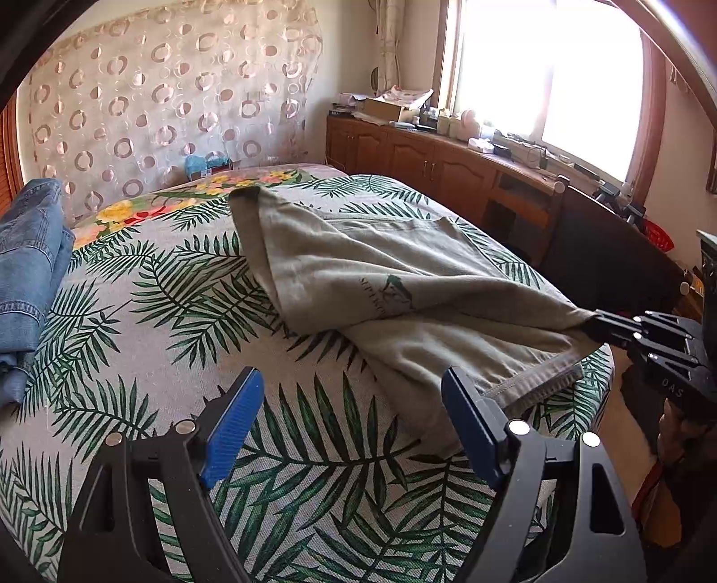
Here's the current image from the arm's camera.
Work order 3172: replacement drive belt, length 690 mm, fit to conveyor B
**Question:** Am I right that the spot at pixel 428,206 is closer to the camera than the spot at pixel 482,110, or not? Return a boolean.
**Answer:** true

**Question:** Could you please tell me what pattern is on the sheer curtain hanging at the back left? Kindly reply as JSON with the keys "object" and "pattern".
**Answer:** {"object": "sheer curtain", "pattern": "circles"}

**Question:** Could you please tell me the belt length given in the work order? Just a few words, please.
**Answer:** 690 mm

**Question:** i need the depth for the leaf-print bed cover at pixel 179,314
Answer in feet.
**Answer:** 0.6 feet

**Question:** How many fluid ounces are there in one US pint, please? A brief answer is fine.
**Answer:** 16 fluid ounces

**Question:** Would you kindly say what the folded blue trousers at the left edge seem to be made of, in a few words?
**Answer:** Denim

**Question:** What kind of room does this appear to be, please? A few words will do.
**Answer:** A bedroom

